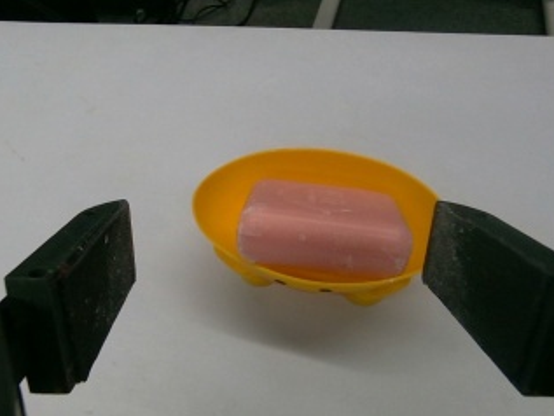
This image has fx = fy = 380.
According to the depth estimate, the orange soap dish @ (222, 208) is 0.210 metres from the camera.
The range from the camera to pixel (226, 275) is 0.235 metres.
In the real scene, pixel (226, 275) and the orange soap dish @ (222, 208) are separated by 0.048 metres, point to point.
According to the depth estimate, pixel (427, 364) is 0.202 metres from the camera.
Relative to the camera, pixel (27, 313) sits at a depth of 0.061 metres.
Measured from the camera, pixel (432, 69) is 0.311 metres away.
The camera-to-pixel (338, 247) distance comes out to 0.166 metres.
